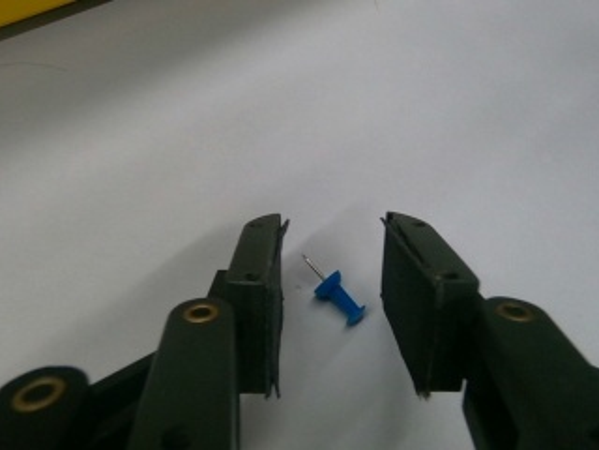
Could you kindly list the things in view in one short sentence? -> In view are a blue pushpin, two dark gripper fingers, a white surface and part of a yellow object with a dark edge in the top left corner.
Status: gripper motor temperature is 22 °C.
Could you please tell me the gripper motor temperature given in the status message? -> The gripper motor temperature is 22 °C.
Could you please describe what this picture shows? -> A dark two-fingered gripper is open around a blue pushpin lying on a plain white surface.
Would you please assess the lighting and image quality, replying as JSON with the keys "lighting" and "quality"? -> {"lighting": "dim, with soft shadows", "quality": "slightly soft and grainy, but the main subject is recognizable"}
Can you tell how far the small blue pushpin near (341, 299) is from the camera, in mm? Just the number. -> 111
